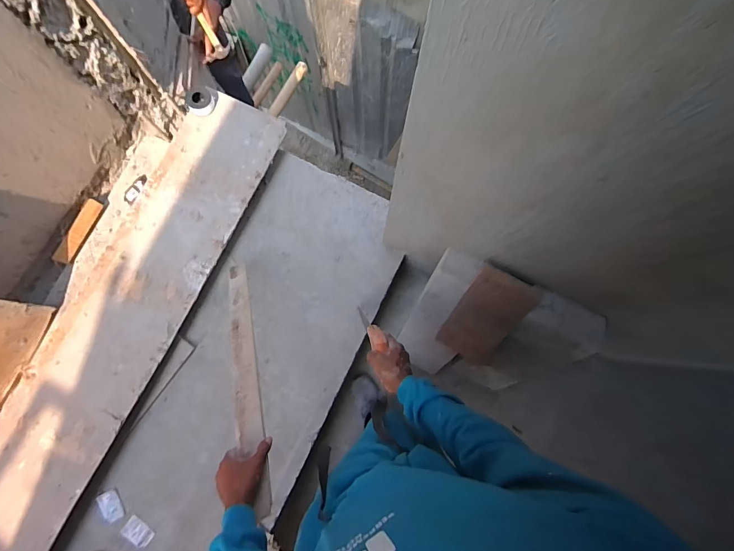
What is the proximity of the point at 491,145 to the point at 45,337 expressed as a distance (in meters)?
1.354

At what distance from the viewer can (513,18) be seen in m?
0.328

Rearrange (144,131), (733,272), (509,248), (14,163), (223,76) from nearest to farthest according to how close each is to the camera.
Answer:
(733,272) → (509,248) → (14,163) → (144,131) → (223,76)

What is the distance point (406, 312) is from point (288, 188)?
2.143 ft

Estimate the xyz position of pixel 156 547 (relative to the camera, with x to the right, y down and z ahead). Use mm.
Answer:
(-624, 806, 1007)

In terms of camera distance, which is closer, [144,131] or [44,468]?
[44,468]

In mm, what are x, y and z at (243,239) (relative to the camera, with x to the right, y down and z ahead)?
(-428, -124, 1185)

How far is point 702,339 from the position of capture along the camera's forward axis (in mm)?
765

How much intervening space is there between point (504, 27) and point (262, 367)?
1049 mm

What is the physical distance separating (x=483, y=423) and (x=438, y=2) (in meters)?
0.508

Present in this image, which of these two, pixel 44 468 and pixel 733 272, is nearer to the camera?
pixel 733 272

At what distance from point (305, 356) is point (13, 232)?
3.022ft

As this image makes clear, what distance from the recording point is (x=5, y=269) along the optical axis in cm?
100.8

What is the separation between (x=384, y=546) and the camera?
0.881 ft

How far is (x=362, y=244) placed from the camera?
1.179m

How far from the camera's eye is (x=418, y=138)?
573 mm

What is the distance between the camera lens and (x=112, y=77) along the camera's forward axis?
1037mm

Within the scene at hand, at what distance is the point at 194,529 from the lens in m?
1.020

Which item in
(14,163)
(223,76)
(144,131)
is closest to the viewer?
(14,163)

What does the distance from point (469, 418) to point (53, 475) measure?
1171 millimetres

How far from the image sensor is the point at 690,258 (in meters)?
0.579

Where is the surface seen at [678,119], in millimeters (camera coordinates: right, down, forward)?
(303, -152, 340)

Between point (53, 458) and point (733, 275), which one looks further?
point (53, 458)
